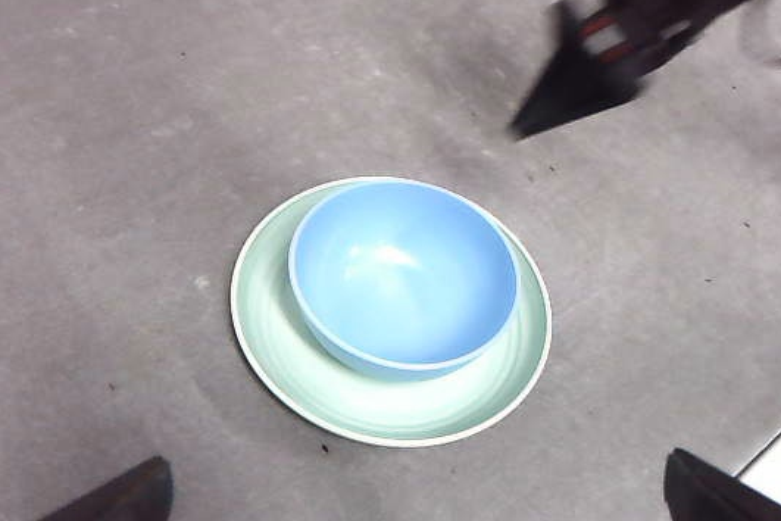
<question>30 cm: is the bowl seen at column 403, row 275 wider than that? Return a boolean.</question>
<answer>False</answer>
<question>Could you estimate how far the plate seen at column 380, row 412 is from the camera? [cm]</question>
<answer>~39.0 cm</answer>
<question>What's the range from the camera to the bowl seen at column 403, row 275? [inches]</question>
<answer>~17.6 in</answer>
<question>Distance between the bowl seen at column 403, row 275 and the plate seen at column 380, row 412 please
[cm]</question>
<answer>~10.2 cm</answer>
